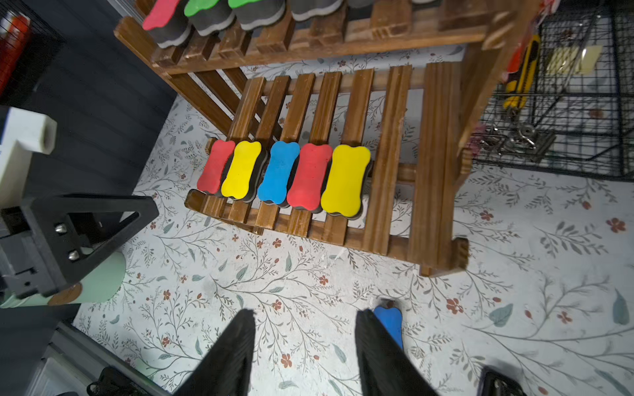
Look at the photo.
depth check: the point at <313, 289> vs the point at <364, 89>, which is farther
The point at <313, 289> is the farther one.
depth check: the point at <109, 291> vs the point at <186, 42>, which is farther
The point at <109, 291> is the farther one.
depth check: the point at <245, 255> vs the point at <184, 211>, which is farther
The point at <184, 211> is the farther one.
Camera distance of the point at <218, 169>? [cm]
It's roughly 28.7 cm from the lens.
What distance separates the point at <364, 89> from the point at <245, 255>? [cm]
I'd say 33.4 cm.
